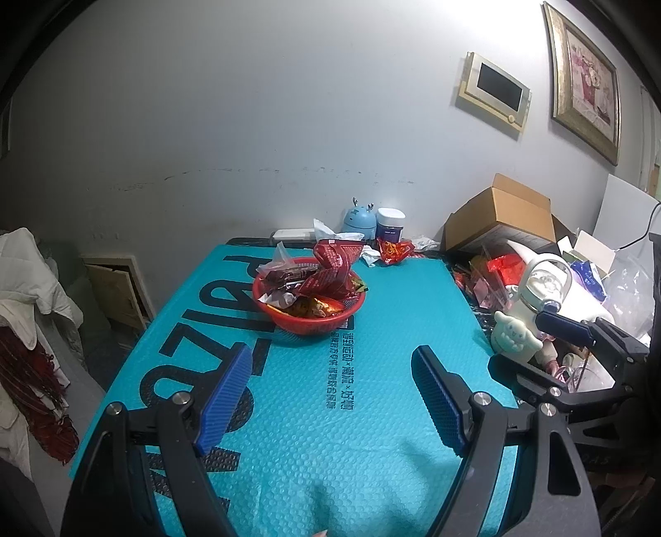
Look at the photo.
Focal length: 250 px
**Question:** Need depth of the teal bubble mat at x=372, y=314 from the camera. (in metres) A rough figure will do.
**Answer:** Approximately 0.44 meters.

**Question:** Where in the image do you see a white-lidded jar, and how far from the camera (in metres)?
**Answer:** x=391, y=225, 0.62 meters

**Question:** Work out how far the surface at x=478, y=119 is from the camera's viewpoint. (in metres) A rough figure will do.
**Answer:** Approximately 0.50 meters.

**Question:** Locate a white bottle and estimate the distance from the camera (metres).
**Answer:** x=533, y=306, 0.29 meters

